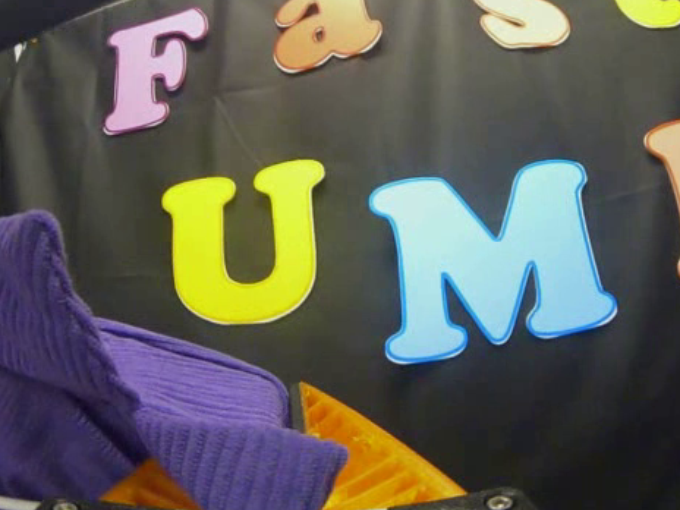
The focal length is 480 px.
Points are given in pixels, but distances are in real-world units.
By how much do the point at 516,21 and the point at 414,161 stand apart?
0.357 metres

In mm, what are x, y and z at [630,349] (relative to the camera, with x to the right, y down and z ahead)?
(453, 188, 623)

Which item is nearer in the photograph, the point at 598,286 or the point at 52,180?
the point at 598,286

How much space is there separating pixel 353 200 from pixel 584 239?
0.361 meters

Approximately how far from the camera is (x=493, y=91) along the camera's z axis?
0.684 m

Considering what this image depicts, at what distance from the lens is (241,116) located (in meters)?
0.786

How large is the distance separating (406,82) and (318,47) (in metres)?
0.187

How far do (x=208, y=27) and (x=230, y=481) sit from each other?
98.9 cm

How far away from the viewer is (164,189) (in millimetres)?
807

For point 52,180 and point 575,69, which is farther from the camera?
point 52,180

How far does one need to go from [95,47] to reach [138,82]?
0.239 m

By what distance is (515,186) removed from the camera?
66.0cm

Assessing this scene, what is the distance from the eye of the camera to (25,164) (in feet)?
3.155

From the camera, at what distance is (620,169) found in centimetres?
63.3

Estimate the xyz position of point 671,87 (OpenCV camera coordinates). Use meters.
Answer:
(0.590, -0.283, 0.616)

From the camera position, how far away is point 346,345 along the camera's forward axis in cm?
68.8

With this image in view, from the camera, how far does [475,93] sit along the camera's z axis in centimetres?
68.9

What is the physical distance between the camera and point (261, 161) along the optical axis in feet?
2.494

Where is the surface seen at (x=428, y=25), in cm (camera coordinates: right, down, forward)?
(16.9, -44.5, 72.4)

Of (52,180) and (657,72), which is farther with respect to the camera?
(52,180)

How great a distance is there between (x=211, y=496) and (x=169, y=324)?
28.73 inches
